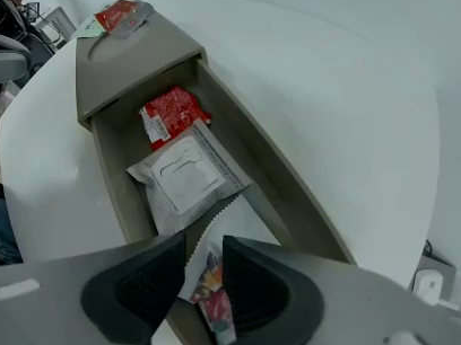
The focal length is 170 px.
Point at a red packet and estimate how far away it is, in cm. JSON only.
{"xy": [172, 112], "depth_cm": 15.8}
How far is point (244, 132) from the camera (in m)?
0.13
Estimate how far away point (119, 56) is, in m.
0.14
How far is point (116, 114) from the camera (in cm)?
14.4
